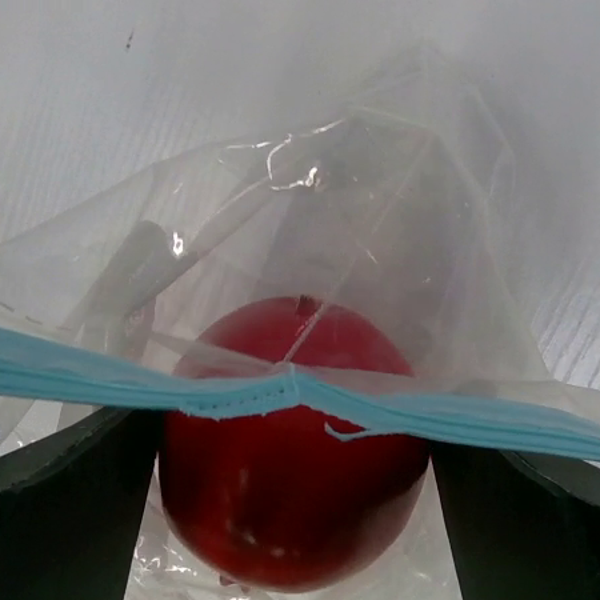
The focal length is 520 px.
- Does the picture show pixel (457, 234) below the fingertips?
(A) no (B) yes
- (A)
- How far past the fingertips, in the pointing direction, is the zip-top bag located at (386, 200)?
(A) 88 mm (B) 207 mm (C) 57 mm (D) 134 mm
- (C)
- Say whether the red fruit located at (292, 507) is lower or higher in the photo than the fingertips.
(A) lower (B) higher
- (A)
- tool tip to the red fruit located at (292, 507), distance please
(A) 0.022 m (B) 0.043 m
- (B)
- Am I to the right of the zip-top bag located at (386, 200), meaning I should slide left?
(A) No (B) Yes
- (A)
